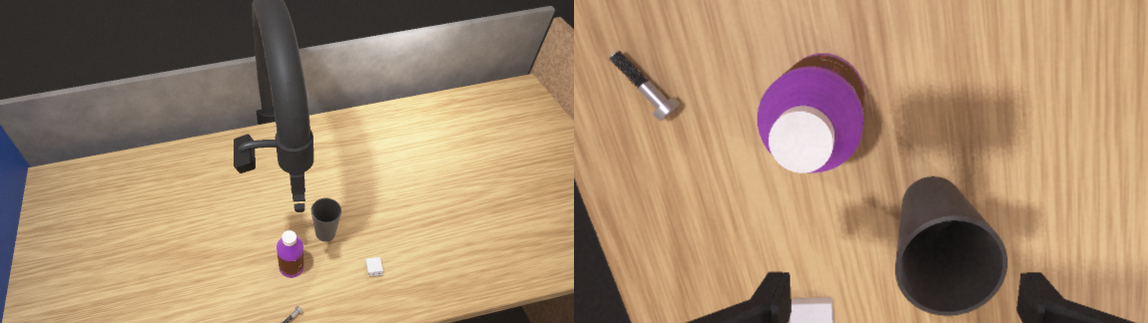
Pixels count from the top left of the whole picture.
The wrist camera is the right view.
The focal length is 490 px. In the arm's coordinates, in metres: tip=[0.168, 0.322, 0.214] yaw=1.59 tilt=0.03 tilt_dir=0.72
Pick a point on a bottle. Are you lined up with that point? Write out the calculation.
Bottle: at (813, 114)
Spot straight below the gripper: (884, 128)
Gap right in the image ≈ -0.037 m
Gap up in the image ≈ 0.038 m
Image right, in the arm's axes = (cos(yaw), sin(yaw)) = (cos(1.59), sin(1.59)) = (-0.019, 1.000)
Image up, in the arm's axes = (-sin(yaw), cos(yaw)) = (-1.000, -0.019)
Move = gap right × image right + gap up × image up = -0.037 × (-0.019, 1.000) + 0.038 × (-1.000, -0.019) = (-0.037, -0.038) m
Goal = tip + move = (0.168, 0.322) + (-0.037, -0.038) = (0.131, 0.284) m
Distance to move = √((-0.037)² + (-0.038)²) = 0.053 m
Lined up (within 0.02 m)? 0.053 ≥ 0.02, so no
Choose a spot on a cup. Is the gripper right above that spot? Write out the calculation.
Cup: at (946, 251)
Spot straight below the gripper: (884, 128)
Gap right in the image ≈ 0.046 m
Gap up in the image ≈ -0.086 m
Image right, in the arm's axes = (cos(yaw), sin(yaw)) = (cos(1.59), sin(1.59)) = (-0.019, 1.000)
Image up, in the arm's axes = (-sin(yaw), cos(yaw)) = (-1.000, -0.019)
Move = gap right × image right + gap up × image up = 0.046 × (-0.019, 1.000) + (-0.086) × (-1.000, -0.019) = (0.085, 0.048) m
Goal = tip + move = (0.168, 0.322) + (0.085, 0.048) = (0.253, 0.370) m
Distance to move = √(0.085² + 0.048²) = 0.098 m
Lined up (within 0.02 m)? 0.098 ≥ 0.02, so no
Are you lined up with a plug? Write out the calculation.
Plug: at (810, 318)
Spot straight below the gripper: (884, 128)
Gap right in the image ≈ -0.059 m
Gap up in the image ≈ -0.161 m
Image right, in the arm's axes = (cos(yaw), sin(yaw)) = (cos(1.59), sin(1.59)) = (-0.019, 1.000)
Image up, in the arm's axes = (-sin(yaw), cos(yaw)) = (-1.000, -0.019)
Move = gap right × image right + gap up × image up = -0.059 × (-0.019, 1.000) + (-0.161) × (-1.000, -0.019) = (0.162, -0.056) m
Goal = tip + move = (0.168, 0.322) + (0.162, -0.056) = (0.330, 0.266) m
Distance to move = √(0.162² + (-0.056)²) = 0.171 m
Lined up (within 0.02 m)? 0.171 ≥ 0.02, so no
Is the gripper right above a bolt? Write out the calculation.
Bolt: at (645, 86)
Spot straight below the gripper: (884, 128)
Gap right in the image ≈ -0.163 m
Gap up in the image ≈ 0.030 m
Image right, in the arm's axes = (cos(yaw), sin(yaw)) = (cos(1.59), sin(1.59)) = (-0.019, 1.000)
Image up, in the arm's axes = (-sin(yaw), cos(yaw)) = (-1.000, -0.019)
Move = gap right × image right + gap up × image up = -0.163 × (-0.019, 1.000) + 0.030 × (-1.000, -0.019) = (-0.027, -0.164) m
Goal = tip + move = (0.168, 0.322) + (-0.027, -0.164) = (0.141, 0.158) m
Distance to move = √((-0.027)² + (-0.164)²) = 0.166 m
Lined up (within 0.02 m)? 0.166 ≥ 0.02, so no
